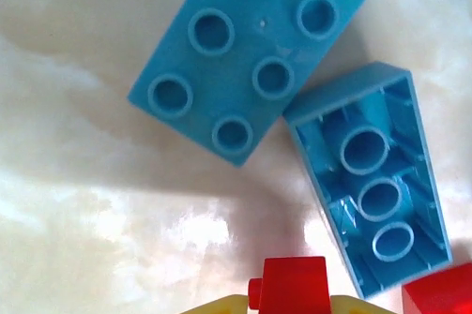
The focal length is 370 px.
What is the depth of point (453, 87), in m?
0.117
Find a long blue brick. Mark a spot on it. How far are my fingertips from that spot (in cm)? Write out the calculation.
Where the fingertips would meet: at (289, 313), depth ≈ 9.4 cm
Long blue brick: at (356, 127), depth ≈ 9.3 cm
Ahead = object depth − fingertip depth = 9.3 − 9.4 = -0.1 cm
Right of the fingertips ≈ 1.7 cm
Down from the fingertips ≈ -4.7 cm
Total distance = √(ahead² + right² + down²) = √((-0.1)² + 1.7² + (-4.7)²) = 5.0 cm
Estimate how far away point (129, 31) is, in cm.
9.4
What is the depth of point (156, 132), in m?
0.106
